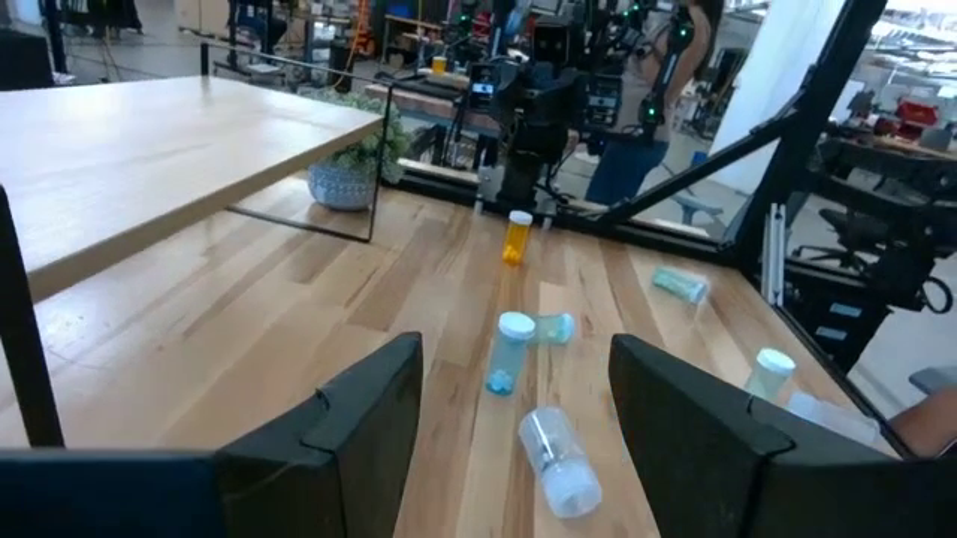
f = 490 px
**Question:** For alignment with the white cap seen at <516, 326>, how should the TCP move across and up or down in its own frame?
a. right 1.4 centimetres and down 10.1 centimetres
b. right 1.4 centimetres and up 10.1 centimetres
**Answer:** a. right 1.4 centimetres and down 10.1 centimetres

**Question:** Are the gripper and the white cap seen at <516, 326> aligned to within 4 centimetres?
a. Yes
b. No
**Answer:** b. No

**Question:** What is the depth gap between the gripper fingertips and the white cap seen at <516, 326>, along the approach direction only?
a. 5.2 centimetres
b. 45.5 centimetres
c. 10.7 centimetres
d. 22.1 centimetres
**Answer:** d. 22.1 centimetres

